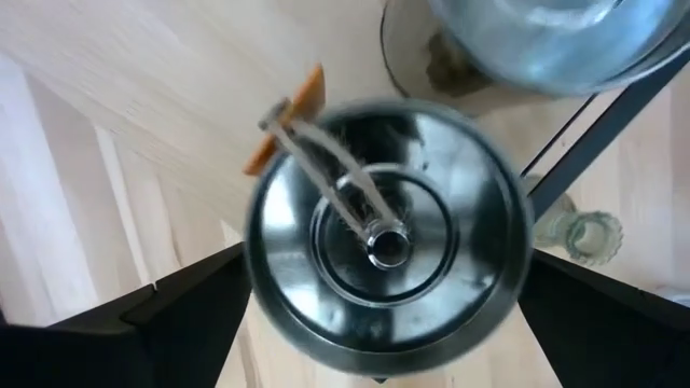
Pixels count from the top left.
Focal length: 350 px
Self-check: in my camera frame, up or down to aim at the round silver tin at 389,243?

up

